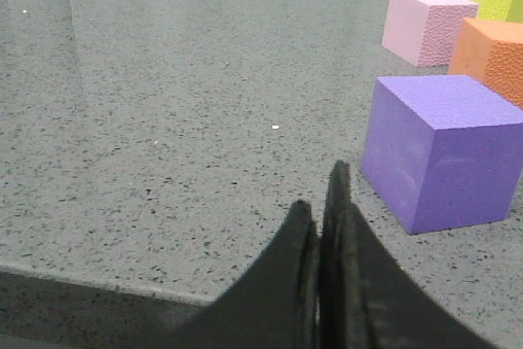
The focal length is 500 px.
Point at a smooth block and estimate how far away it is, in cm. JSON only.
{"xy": [448, 142], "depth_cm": 23.0}
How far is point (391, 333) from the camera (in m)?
0.067
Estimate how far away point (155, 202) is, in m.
0.246
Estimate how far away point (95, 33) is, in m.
0.448
